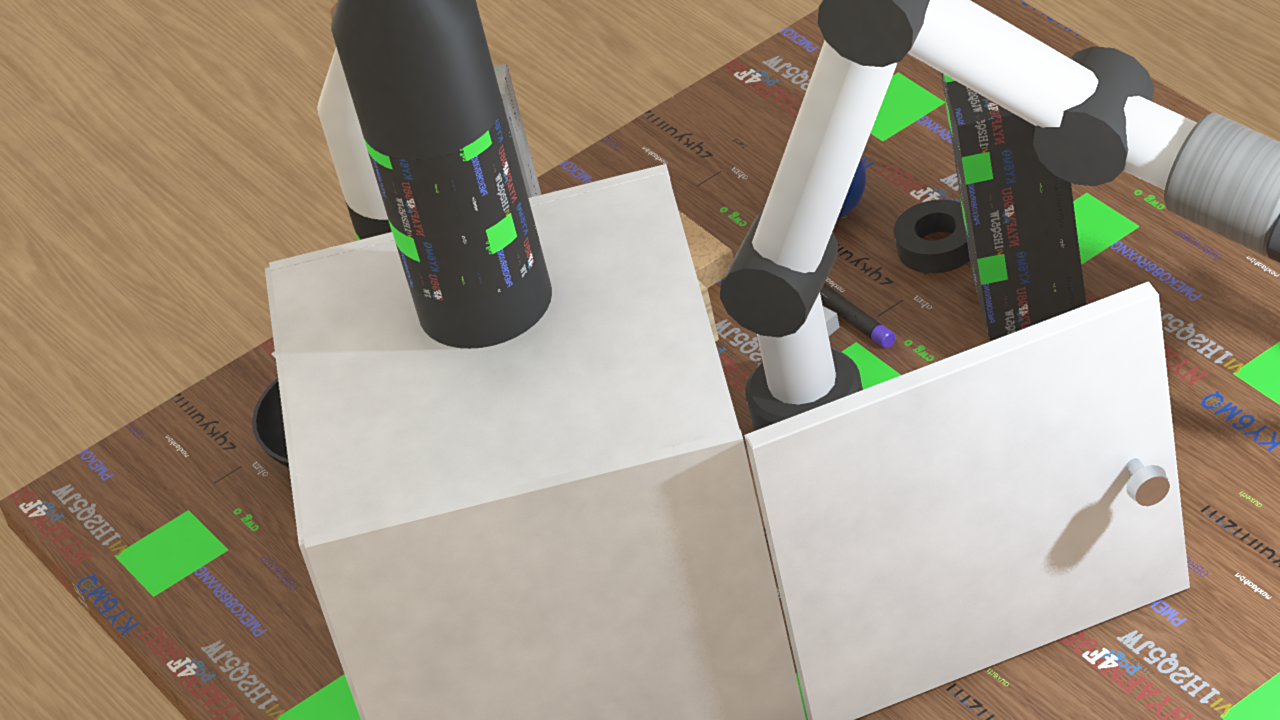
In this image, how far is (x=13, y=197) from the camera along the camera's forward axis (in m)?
3.934

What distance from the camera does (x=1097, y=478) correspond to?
2.139m

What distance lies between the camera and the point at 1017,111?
2185 mm

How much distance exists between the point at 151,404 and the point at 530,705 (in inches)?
60.75

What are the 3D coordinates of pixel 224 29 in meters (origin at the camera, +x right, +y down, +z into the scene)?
(-0.505, -0.402, 4.109)

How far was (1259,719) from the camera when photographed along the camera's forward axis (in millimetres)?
2140

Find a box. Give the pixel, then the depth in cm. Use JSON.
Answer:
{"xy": [1012, 216], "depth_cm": 237.2}

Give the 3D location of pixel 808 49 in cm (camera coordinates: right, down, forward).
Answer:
(13.7, -25.2, 274.4)

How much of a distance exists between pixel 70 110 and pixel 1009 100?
2.087 meters

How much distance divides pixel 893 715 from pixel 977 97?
17.29 inches

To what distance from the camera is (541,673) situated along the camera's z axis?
83.91 inches

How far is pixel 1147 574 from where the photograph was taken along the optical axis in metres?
2.209

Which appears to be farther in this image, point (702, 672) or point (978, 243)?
point (978, 243)

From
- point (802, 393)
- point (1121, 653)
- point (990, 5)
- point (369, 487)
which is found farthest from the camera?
point (990, 5)

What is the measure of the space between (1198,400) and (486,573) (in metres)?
0.576

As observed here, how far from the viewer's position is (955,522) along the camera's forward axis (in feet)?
6.955

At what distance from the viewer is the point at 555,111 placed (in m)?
3.866

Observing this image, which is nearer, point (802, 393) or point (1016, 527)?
point (1016, 527)
